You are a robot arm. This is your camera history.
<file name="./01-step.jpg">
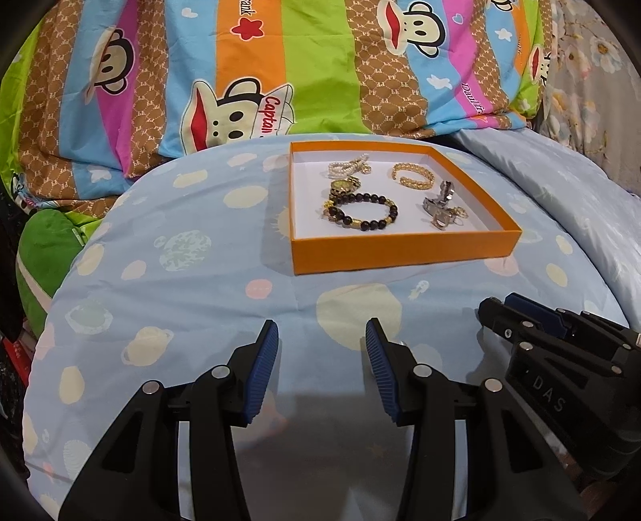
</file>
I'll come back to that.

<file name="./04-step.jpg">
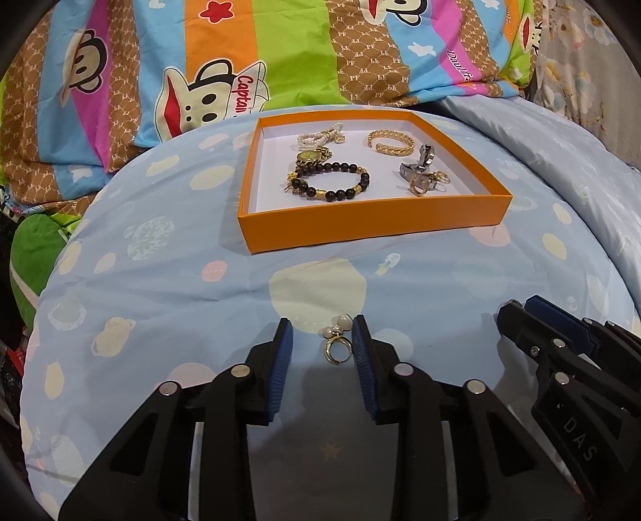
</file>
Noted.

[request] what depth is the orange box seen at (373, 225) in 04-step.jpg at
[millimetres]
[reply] roughly 155 mm
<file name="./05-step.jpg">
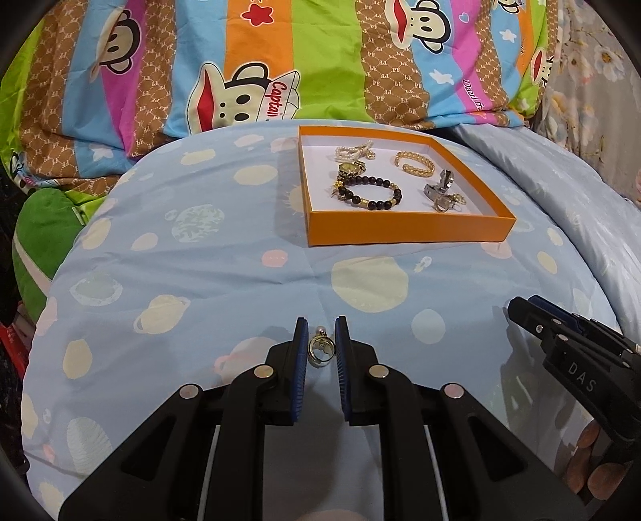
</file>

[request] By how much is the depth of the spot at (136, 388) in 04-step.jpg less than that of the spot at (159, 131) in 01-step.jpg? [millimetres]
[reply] 261 mm
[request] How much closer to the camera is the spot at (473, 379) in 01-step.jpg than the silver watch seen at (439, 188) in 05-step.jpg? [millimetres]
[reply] 133 mm
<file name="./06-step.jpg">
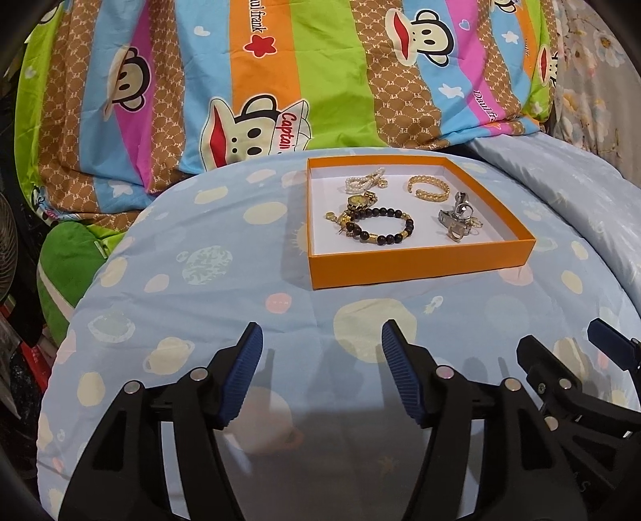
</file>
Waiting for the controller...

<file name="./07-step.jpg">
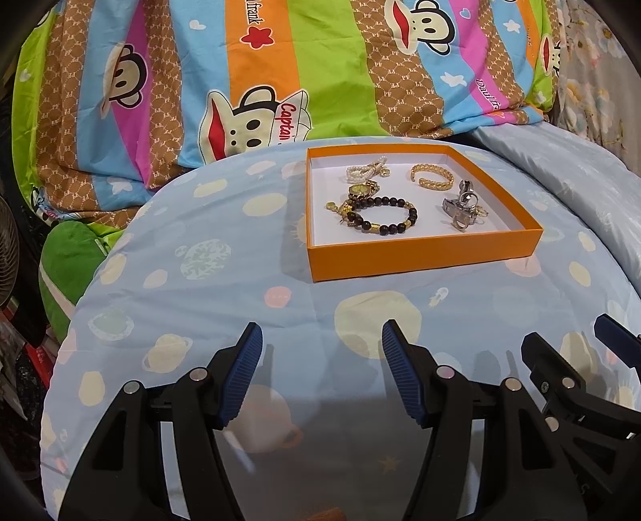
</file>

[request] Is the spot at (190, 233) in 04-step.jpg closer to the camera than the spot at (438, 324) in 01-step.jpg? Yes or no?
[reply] no
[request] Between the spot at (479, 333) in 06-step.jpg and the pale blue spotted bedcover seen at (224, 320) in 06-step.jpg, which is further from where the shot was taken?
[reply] the pale blue spotted bedcover seen at (224, 320) in 06-step.jpg
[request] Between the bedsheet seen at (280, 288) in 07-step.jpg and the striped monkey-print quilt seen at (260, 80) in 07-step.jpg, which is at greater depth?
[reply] the striped monkey-print quilt
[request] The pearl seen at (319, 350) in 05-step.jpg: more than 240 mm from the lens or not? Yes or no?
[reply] no
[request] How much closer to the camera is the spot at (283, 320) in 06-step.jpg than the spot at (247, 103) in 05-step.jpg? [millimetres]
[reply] 211 mm
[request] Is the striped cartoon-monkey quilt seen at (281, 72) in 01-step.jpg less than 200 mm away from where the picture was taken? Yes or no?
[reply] no
